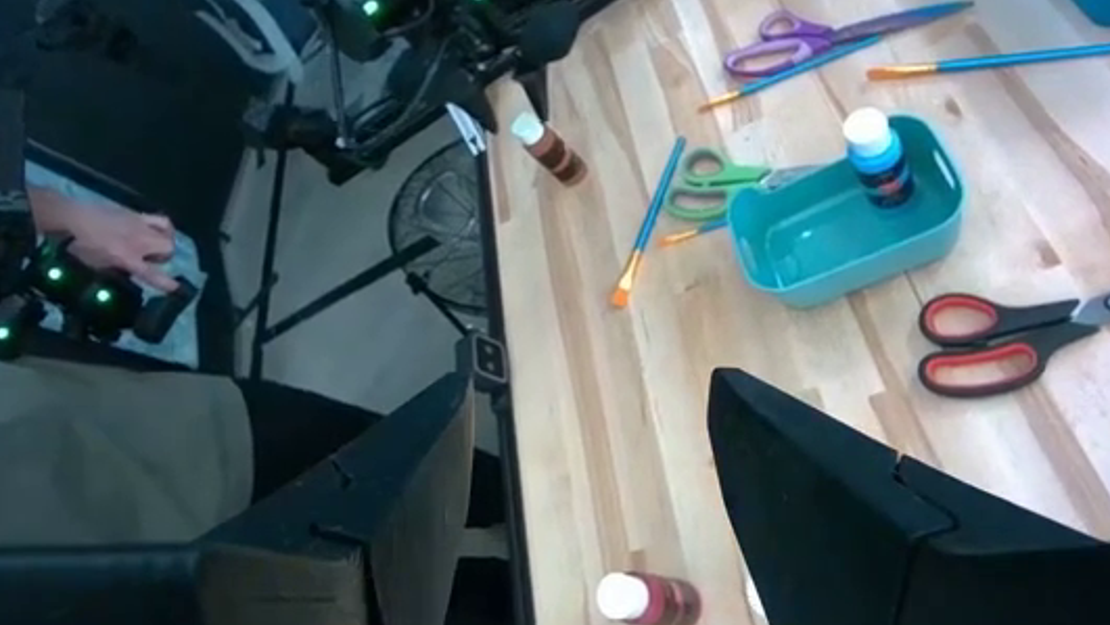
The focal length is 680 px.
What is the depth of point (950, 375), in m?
0.453
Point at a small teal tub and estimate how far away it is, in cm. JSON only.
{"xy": [820, 243], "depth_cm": 54.6}
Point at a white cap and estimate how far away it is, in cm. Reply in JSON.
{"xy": [623, 592], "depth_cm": 42.6}
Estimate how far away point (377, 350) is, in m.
2.186
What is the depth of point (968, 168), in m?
0.505
